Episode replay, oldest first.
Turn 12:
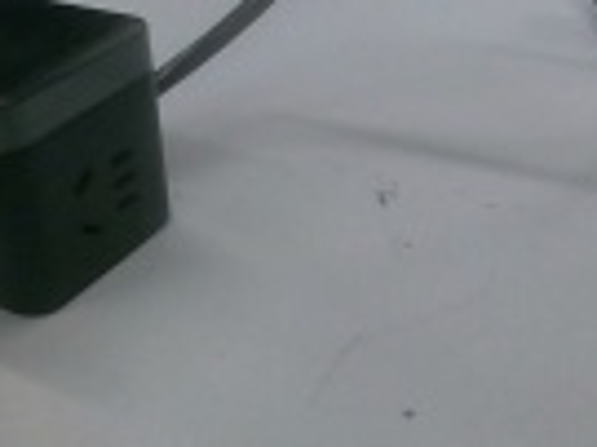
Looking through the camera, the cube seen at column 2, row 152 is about 207mm away.
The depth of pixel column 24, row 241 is 220mm.
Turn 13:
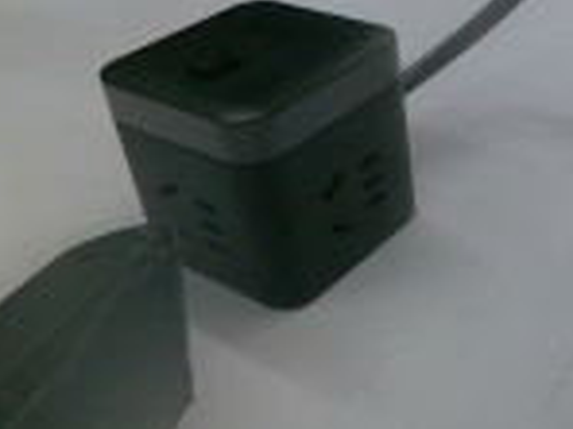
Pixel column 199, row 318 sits 227mm from the camera.
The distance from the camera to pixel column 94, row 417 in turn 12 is 202mm.
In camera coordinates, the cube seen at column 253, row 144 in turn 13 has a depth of 196mm.
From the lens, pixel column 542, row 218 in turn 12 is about 263mm away.
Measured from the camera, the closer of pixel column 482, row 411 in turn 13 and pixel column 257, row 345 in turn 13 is pixel column 482, row 411 in turn 13.
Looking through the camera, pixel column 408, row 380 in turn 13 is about 195mm away.
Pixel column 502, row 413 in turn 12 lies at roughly 201mm from the camera.
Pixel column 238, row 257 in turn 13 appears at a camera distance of 221mm.
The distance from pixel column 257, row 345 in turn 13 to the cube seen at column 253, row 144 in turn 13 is 52mm.
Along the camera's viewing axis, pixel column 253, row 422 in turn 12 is 200mm out.
